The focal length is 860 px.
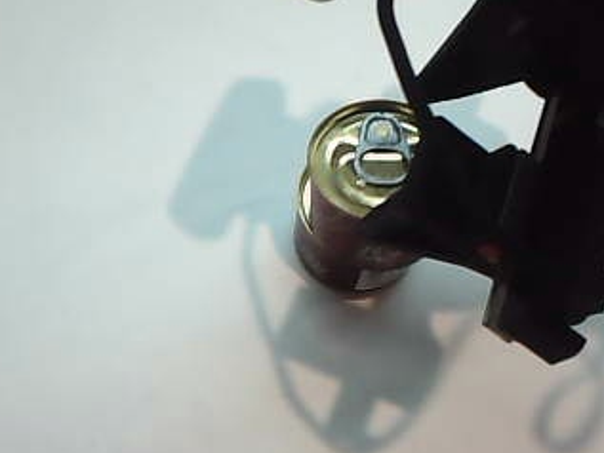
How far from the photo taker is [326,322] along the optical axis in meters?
0.35

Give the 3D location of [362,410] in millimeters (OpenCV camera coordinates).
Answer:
(24, 71, 340)

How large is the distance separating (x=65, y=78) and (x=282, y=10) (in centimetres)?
10.8

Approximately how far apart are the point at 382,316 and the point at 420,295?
1.9 centimetres

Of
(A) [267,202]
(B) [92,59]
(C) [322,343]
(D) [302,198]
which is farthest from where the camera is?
(B) [92,59]

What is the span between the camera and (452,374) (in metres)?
0.35

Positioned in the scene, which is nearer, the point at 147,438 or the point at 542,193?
the point at 542,193

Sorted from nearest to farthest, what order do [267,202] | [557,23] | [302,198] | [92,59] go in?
[557,23], [302,198], [267,202], [92,59]

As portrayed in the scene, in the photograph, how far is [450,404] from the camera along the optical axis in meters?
0.34

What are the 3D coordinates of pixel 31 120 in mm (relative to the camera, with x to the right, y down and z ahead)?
(-118, -47, 385)

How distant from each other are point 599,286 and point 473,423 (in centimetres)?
15.3

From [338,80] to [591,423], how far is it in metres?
0.19

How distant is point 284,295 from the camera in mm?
358

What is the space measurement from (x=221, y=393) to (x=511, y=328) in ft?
0.54

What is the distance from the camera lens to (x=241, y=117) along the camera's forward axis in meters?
0.39

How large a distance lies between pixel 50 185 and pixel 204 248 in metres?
0.07

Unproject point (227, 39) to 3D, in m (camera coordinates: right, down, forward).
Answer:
(-0.036, -0.090, 0.411)

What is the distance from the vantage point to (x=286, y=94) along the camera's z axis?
400 millimetres

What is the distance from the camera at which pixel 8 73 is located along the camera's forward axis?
0.39m

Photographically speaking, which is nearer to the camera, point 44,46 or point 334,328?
point 334,328

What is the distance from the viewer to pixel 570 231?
0.20 m

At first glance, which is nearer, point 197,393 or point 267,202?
point 197,393

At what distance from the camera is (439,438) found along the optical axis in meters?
0.34
